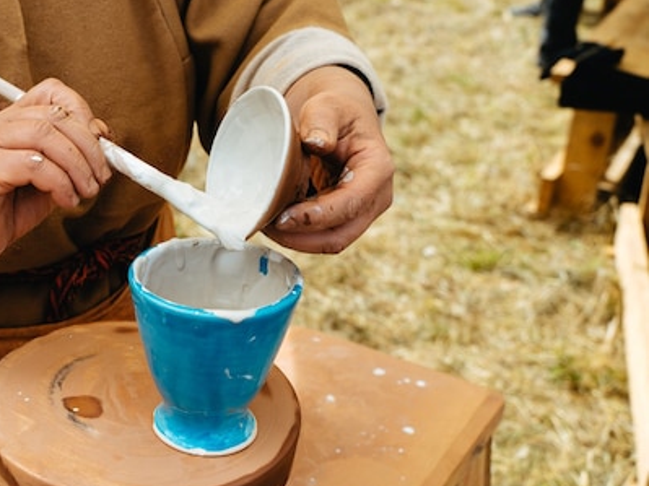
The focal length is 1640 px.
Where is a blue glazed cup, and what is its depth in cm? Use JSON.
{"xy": [210, 335], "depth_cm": 85.9}
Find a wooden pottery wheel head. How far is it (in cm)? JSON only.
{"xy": [116, 446], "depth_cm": 92.1}
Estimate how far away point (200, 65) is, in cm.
120.5
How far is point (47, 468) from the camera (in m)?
0.894
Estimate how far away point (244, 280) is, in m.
0.945
